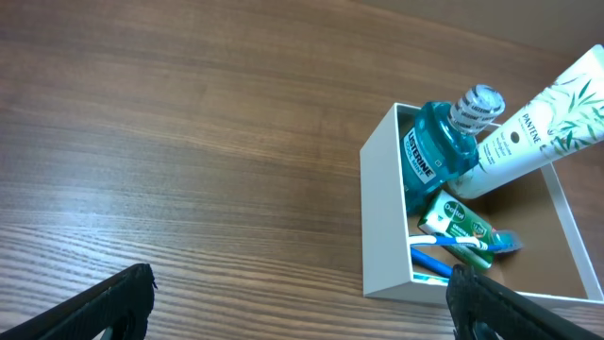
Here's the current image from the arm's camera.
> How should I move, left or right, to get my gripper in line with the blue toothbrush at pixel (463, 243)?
right
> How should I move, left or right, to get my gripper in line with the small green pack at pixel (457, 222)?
right
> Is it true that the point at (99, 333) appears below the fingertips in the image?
yes
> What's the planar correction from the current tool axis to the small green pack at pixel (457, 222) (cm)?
right: 18.3 cm and down: 14.0 cm
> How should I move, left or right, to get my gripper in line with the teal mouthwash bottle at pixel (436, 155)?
right
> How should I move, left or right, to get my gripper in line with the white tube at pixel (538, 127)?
right
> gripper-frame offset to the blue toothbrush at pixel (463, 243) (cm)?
right: 18.1 cm, down: 15.0 cm and forward: 20.0 cm
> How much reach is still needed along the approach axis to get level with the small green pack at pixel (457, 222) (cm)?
22.6 cm
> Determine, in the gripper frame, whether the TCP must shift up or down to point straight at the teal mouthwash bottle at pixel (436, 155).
down
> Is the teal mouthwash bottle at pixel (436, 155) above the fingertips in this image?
yes
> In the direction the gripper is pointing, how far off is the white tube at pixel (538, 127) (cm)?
20.1 cm
